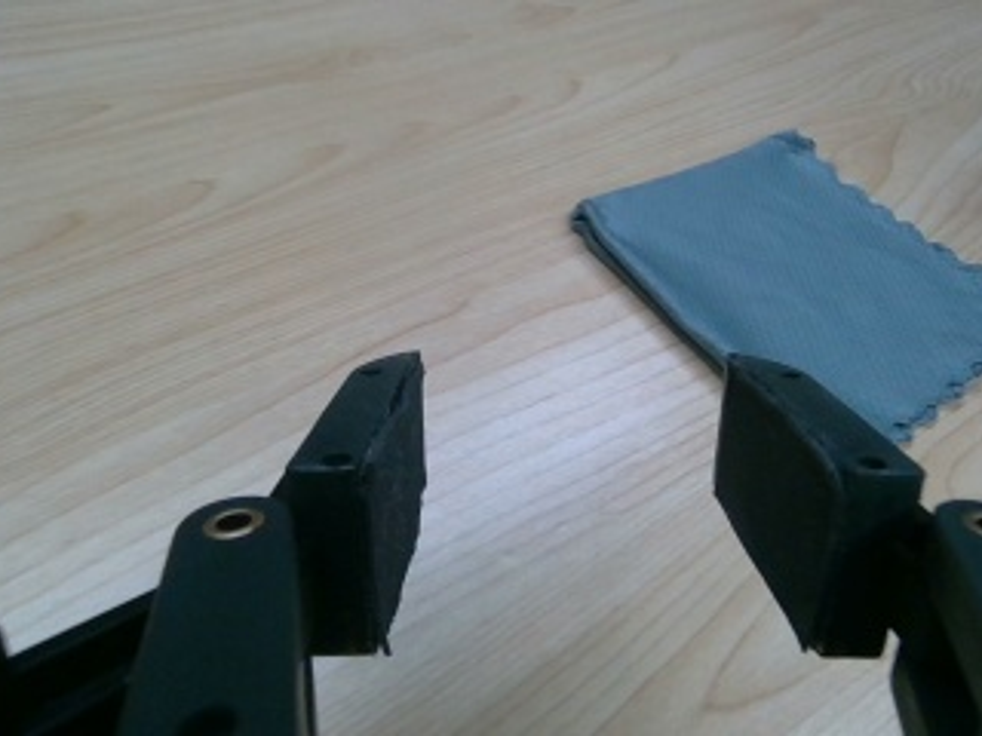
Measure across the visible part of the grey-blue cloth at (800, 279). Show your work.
Actual span ≈ 12.6 cm
Edge pixels: (659, 178), (961, 395)
Span in the image = sqrt((961 - 659)^2 + (395 - 178)^2) = 372 px
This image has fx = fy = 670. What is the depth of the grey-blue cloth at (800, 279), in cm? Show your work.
Depth = focal length * actual span / span in the image = 670 * 12.6 / 372 = 22.7 cm
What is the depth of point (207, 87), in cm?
27.1
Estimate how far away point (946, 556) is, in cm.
6.2
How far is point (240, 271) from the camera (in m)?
0.21
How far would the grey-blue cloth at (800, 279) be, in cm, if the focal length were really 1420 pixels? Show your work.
Depth = focal length * actual span / span in the image = 1420 * 12.6 / 372 = 48.1 cm
